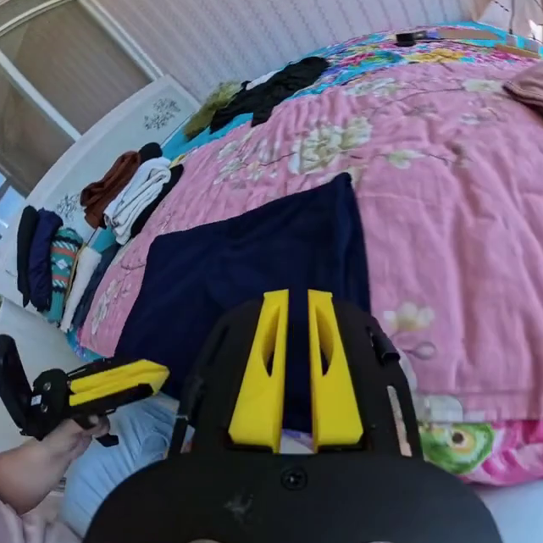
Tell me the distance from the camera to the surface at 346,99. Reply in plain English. The surface at 346,99 lies at roughly 52.7 cm from the camera.
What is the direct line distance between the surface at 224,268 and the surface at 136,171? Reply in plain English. Going straight from the surface at 224,268 to the surface at 136,171 covers 74.3 cm.
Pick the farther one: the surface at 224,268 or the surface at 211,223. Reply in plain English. Depth comparison of the surface at 224,268 and the surface at 211,223: the farther is the surface at 211,223.
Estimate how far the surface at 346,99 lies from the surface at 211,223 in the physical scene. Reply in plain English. The vector from the surface at 211,223 to the surface at 346,99 has a length of 48.4 cm.
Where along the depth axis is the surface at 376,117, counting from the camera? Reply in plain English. The camera is separated from the surface at 376,117 by 41.9 cm.
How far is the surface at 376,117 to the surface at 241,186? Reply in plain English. The distance from the surface at 376,117 to the surface at 241,186 is 34.3 cm.
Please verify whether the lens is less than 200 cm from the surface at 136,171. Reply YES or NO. YES
